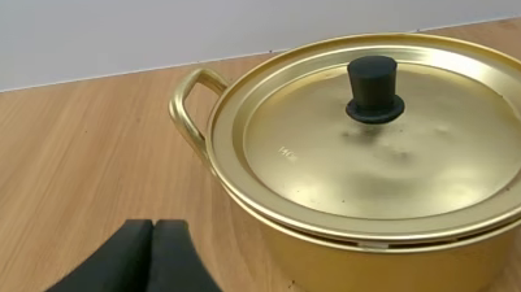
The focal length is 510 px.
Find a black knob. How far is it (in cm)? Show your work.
Pixel: (376, 103)
Opposite edges: (376, 56), (376, 123)
Apparent span = 123 - 56 = 67 px
True span: about 3.2 cm
Depth = focal length * true span / apparent span = 510 * 3.2 / 67 = 24.4 cm
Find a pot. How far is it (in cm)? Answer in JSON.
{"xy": [390, 160], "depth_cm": 21.5}
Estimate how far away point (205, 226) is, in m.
0.306
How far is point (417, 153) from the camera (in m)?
0.215
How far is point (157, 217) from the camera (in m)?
0.318
